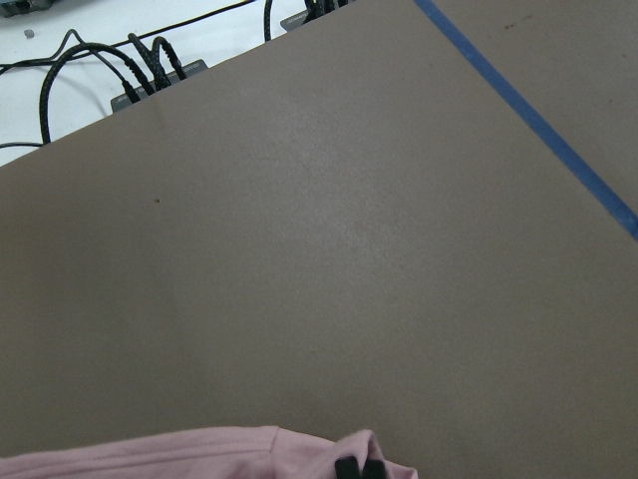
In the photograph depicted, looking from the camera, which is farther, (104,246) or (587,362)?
(104,246)

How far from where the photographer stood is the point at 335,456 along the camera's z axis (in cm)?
18.7

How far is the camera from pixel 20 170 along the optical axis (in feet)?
0.946

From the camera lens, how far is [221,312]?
0.779 feet

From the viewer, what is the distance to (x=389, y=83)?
0.959 ft

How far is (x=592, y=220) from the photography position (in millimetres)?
242

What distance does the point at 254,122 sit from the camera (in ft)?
0.947

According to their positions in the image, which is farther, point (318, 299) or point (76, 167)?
point (76, 167)

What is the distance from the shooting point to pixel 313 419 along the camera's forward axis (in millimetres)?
211

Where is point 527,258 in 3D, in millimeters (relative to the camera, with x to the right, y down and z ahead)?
(106, 11, 236)

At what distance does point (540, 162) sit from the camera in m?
0.259

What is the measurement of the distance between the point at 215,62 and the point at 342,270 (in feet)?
0.957

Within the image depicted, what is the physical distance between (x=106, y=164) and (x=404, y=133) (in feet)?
0.602

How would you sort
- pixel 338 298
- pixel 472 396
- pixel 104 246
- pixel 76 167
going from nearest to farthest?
pixel 472 396, pixel 338 298, pixel 104 246, pixel 76 167

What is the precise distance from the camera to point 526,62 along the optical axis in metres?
0.290

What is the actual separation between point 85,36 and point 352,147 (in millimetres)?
375

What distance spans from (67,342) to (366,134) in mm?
201

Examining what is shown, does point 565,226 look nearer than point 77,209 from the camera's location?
Yes

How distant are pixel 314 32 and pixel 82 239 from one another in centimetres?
20.2

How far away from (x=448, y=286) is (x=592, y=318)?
0.068 meters

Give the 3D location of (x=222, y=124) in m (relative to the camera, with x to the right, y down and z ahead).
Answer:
(-0.061, -0.072, 0.290)

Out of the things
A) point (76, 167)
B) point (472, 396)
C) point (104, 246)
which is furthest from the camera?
point (76, 167)

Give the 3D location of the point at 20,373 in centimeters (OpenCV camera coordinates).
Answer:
(-15.2, 6.9, 23.3)
